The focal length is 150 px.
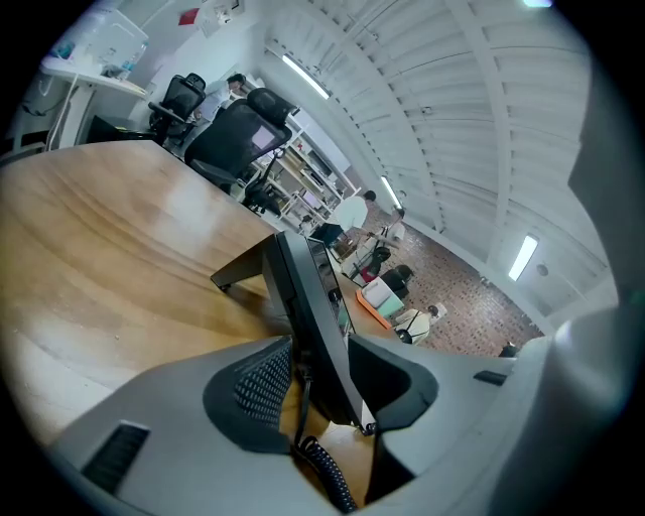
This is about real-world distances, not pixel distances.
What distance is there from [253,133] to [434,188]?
3.30m

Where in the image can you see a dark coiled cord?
(320,465)

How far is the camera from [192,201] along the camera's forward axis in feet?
0.65

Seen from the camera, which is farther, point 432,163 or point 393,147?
point 393,147

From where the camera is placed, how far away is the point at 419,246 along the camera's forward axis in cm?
340.3

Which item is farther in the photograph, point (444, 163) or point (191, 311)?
point (444, 163)

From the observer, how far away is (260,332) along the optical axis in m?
0.15

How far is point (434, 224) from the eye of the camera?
3243mm

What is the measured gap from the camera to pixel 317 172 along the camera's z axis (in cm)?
317.4

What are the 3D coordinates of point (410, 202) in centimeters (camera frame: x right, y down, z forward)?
(238.2, -141.8, 366.5)

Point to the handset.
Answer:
[320, 348]

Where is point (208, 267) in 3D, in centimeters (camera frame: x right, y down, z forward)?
(-13.3, 1.6, 15.1)

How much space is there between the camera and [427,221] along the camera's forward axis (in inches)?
138.14

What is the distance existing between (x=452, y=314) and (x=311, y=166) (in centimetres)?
415.4

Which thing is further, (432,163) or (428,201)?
(428,201)

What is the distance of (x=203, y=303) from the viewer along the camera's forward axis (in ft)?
0.39

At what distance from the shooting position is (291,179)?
12.616ft

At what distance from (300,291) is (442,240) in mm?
4178

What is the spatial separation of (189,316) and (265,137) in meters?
0.88
